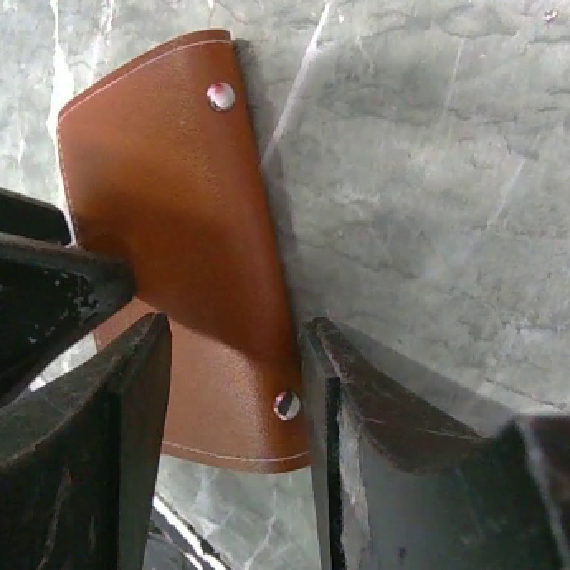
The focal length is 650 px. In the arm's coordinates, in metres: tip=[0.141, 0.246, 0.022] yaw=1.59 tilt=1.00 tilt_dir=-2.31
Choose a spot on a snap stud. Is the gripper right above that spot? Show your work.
Snap stud: pixel (286, 405)
Where the gripper would land: (259, 319)
Offset right in the image ≈ 0.007 m
Offset up in the image ≈ -0.021 m
Image right, in the arm's axes = (cos(yaw), sin(yaw)) = (cos(1.59), sin(1.59)) = (-0.019, 1.000)
Image up, in the arm's axes = (-sin(yaw), cos(yaw)) = (-1.000, -0.019)
Move = offset right · image right + offset up · image up = 0.007 · (-0.019, 1.000) + (-0.021) · (-1.000, -0.019) = (0.021, 0.007) m
Target = tip + move = (0.141, 0.246) + (0.021, 0.007) = (0.162, 0.253) m
Distance to move = √(0.021² + 0.007²) = 0.022 m
Lined up (within 0.02 m)? 0.022 ≥ 0.02, so no
